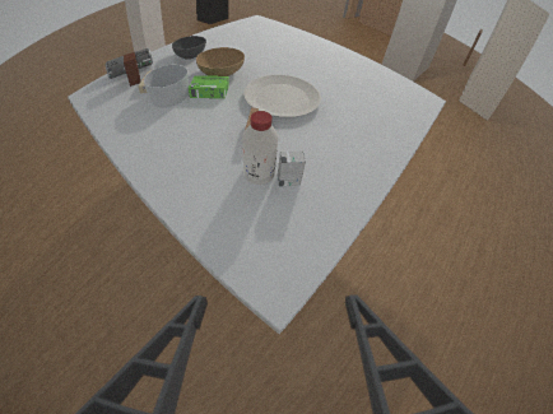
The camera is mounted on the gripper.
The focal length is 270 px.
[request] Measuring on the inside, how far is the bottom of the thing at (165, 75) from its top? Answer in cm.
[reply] 5.1 centimetres
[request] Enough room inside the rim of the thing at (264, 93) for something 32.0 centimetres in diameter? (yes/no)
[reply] no
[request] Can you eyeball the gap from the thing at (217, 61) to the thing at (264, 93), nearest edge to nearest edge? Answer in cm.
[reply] 4.9 centimetres
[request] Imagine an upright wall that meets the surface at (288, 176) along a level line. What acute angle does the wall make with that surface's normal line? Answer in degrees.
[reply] 90 deg
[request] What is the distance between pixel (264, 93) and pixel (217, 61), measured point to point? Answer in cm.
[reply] 19.0 centimetres
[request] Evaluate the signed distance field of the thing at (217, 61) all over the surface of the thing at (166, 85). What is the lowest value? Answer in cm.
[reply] 3.8 centimetres
